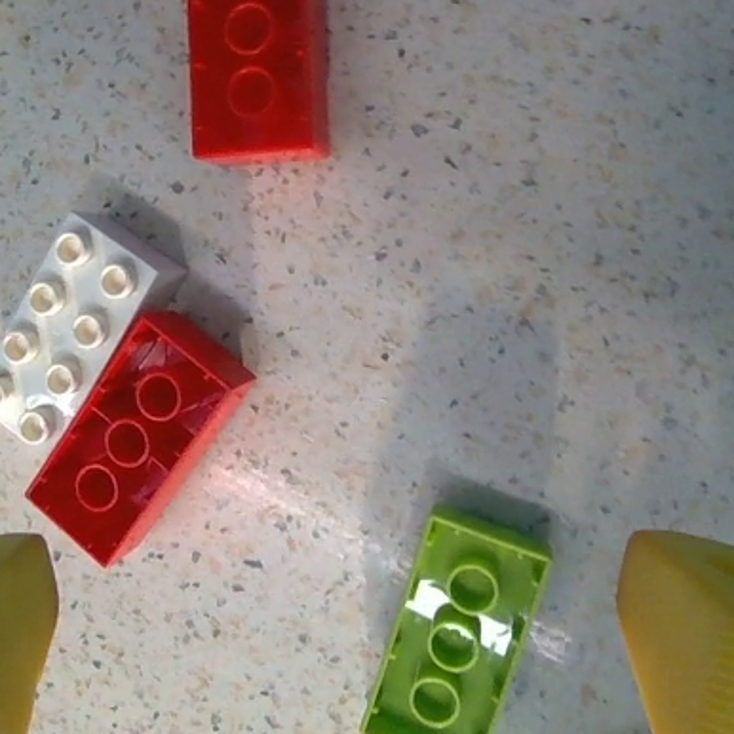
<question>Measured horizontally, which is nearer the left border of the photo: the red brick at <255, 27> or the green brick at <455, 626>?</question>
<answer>The red brick</answer>
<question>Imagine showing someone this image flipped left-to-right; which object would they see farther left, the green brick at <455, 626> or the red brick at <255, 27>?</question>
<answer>The green brick</answer>
